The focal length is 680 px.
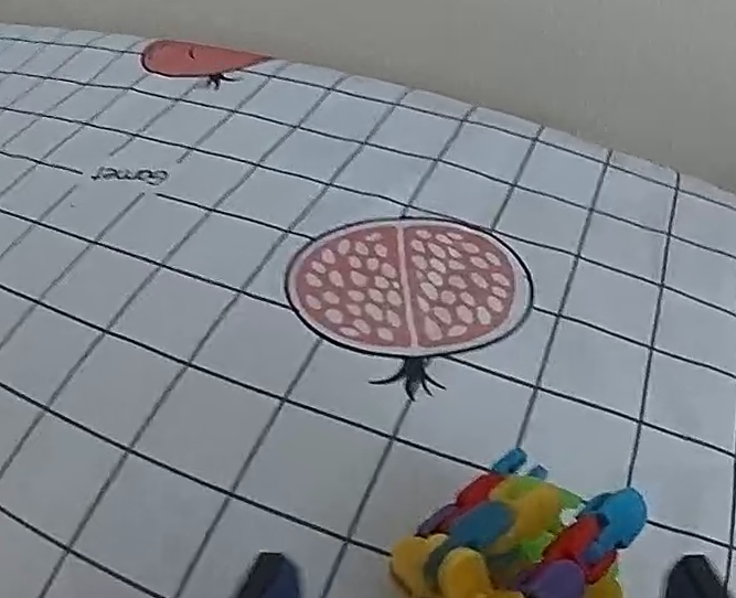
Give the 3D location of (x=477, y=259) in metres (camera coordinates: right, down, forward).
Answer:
(0.034, -0.012, 0.209)

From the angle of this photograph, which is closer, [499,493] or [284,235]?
[499,493]

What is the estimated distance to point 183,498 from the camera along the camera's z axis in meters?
0.148

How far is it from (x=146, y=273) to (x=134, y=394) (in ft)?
0.150

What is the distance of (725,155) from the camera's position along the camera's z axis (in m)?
0.312

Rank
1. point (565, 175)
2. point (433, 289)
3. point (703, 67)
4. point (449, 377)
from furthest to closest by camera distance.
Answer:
point (703, 67) > point (565, 175) > point (433, 289) > point (449, 377)

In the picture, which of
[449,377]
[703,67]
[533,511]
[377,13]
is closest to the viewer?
[533,511]

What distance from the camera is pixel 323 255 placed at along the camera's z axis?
0.680 ft

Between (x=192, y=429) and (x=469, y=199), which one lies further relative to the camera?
(x=469, y=199)

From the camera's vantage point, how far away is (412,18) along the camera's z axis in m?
0.344

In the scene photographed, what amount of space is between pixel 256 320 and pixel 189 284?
2.7 cm

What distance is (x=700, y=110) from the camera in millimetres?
306

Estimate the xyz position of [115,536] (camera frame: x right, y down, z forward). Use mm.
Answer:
(-59, 51, 140)

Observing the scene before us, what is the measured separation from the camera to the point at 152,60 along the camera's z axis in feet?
1.002

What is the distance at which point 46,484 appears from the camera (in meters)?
0.149

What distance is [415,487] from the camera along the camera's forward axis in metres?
0.152

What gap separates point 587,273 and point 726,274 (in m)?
0.054

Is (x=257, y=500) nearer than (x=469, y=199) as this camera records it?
Yes

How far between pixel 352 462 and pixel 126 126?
0.594 feet

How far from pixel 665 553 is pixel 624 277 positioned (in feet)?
0.315

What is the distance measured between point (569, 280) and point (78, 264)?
155mm

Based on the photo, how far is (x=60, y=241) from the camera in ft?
0.693

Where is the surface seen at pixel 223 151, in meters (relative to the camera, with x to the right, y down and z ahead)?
(-0.055, -0.056, 0.248)
